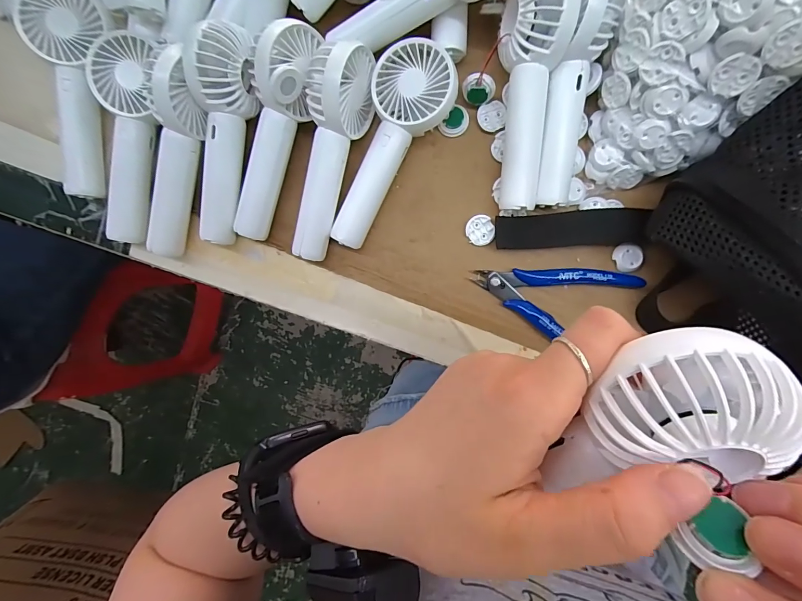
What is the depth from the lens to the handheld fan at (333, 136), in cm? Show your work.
Opposite edges: (341, 40), (323, 260)
Physical size across the line of sight ≈ 15.3 cm
Size in pixels = √((341 − 323)² + (260 − 40)²) = 221 px
Focal length ≈ 370 px
Distance = focal length × physical size ÷ size in pixels = 370 × 15.3 ÷ 221 = 25.6 cm
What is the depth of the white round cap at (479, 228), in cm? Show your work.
Opposite edges: (479, 214), (479, 246)
Physical size across the line of sight ≈ 2.4 cm
Size in pixels = 246 − 214 = 32 px
Distance = focal length × physical size ÷ size in pixels = 370 × 2.4 ÷ 32 = 27.8 cm
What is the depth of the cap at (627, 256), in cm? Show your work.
Opposite edges: (611, 258), (644, 258)
Physical size across the line of sight ≈ 2.4 cm
Size in pixels = 644 − 611 = 33 px
Distance = focal length × physical size ÷ size in pixels = 370 × 2.4 ÷ 33 = 26.9 cm
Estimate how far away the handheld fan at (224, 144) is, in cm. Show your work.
Opposite edges: (209, 18), (230, 244)
Physical size across the line of sight ≈ 16.0 cm
Size in pixels = √((230 − 209)² + (244 − 18)²) = 227 px
Distance = focal length × physical size ÷ size in pixels = 370 × 16.0 ÷ 227 = 26.1 cm
